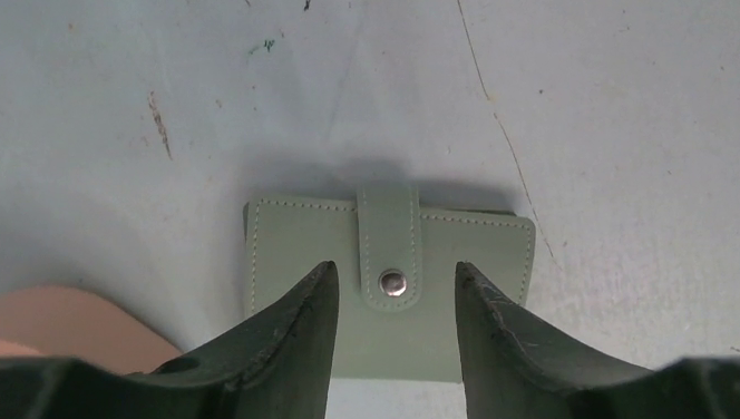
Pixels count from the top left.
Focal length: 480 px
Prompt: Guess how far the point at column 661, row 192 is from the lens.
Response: 6.9in from the camera.

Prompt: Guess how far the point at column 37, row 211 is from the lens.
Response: 7.4in from the camera.

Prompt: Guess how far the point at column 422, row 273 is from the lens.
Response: 6.8in from the camera.

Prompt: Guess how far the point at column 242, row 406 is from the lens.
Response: 2.3in from the camera.

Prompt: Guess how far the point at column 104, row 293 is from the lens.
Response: 7.8in from the camera.

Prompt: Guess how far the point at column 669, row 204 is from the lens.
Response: 7.0in from the camera.

